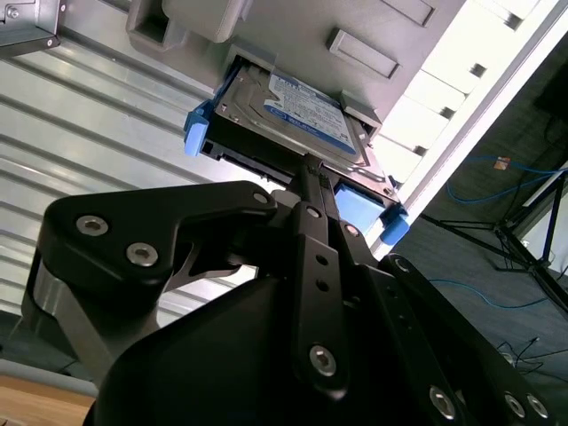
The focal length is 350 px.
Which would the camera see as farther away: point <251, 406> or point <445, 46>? point <445, 46>
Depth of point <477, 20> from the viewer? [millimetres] 268 mm
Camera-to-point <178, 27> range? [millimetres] 246 mm
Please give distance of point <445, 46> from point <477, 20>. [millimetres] 28 mm
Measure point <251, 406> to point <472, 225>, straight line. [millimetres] 1460 mm
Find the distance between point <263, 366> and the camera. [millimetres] 66 mm
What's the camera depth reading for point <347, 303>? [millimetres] 96 mm
